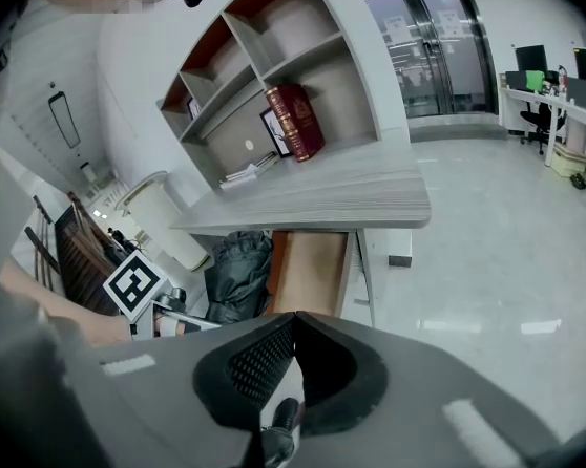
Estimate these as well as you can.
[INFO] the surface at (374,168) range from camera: 244 millimeters
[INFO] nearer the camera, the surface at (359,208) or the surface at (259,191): The surface at (359,208)
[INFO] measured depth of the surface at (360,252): 280 millimeters
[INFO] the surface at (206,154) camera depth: 810 millimeters
